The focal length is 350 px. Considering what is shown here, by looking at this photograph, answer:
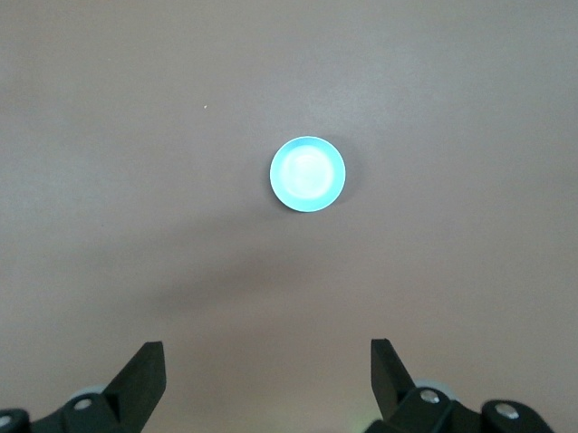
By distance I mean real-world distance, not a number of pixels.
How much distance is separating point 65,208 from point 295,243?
414 mm

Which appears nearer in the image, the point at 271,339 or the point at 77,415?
the point at 77,415

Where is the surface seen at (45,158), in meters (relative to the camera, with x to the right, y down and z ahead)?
(-0.422, -0.101, 0.606)

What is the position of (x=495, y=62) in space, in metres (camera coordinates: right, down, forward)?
(0.338, -0.253, 0.568)

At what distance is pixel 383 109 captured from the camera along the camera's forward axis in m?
0.584

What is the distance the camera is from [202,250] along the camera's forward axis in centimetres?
63.1

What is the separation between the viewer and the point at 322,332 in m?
0.656

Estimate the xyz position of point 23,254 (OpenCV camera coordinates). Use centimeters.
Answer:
(-48.6, 6.9, 63.7)

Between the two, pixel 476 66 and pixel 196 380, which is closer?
pixel 476 66

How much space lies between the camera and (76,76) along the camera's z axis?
581mm

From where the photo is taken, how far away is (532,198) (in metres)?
0.606

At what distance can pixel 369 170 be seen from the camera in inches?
23.72

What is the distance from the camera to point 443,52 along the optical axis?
56.6cm

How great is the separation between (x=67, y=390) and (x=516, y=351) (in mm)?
875

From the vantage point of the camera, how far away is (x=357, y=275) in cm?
63.6

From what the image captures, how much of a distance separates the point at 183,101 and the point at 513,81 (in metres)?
0.548

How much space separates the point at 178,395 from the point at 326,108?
0.611 metres

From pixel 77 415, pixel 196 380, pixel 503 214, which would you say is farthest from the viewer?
pixel 196 380

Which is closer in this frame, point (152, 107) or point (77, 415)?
point (77, 415)

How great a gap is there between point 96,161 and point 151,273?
218 mm

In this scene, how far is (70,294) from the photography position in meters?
0.650

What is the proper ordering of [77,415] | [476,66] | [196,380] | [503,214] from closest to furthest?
[77,415], [476,66], [503,214], [196,380]

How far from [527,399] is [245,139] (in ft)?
2.405
